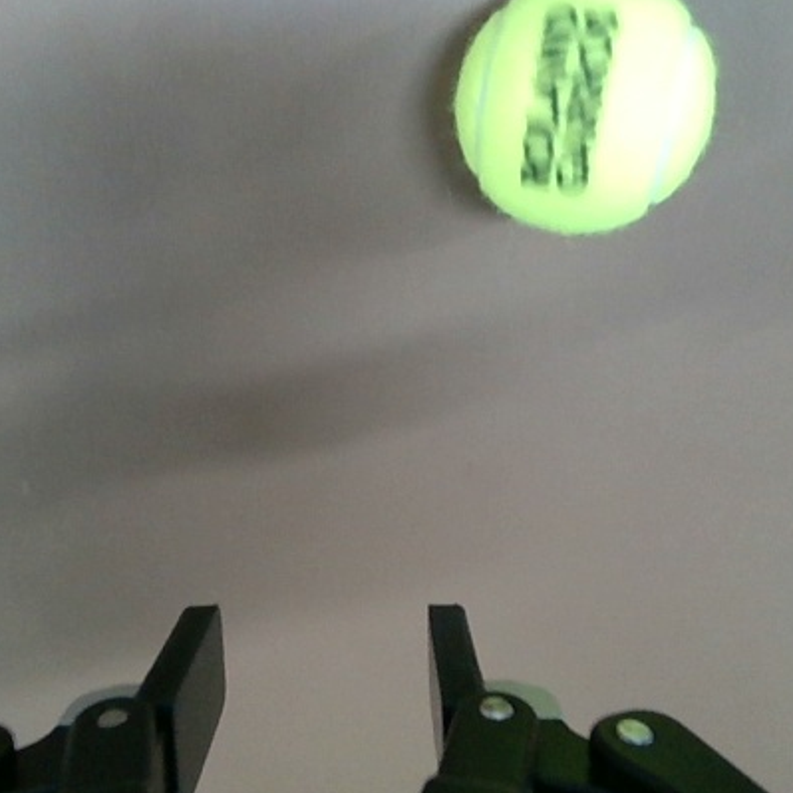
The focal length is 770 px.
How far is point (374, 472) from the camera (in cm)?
30.1
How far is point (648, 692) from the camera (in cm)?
36.3
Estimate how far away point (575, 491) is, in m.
0.31
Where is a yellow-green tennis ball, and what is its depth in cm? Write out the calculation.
Pixel: (583, 102)
Edges: (456, 101), (714, 101)
Size in pixels = 714 - 456 = 258 px
Physical size ≈ 6.3 cm
Depth = focal length · physical size / size in pixels = 770 · 6.3 / 258 = 18.8 cm
